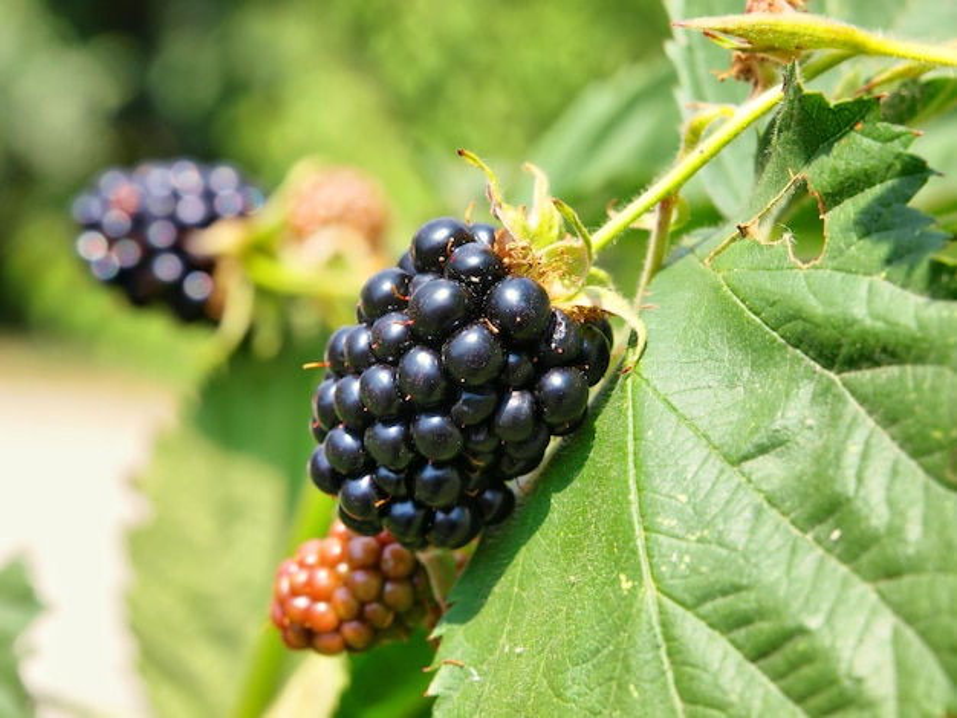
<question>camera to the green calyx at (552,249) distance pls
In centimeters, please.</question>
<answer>About 12.8 centimeters.</answer>
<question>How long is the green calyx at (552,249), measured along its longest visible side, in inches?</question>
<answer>About 0.7 inches.</answer>
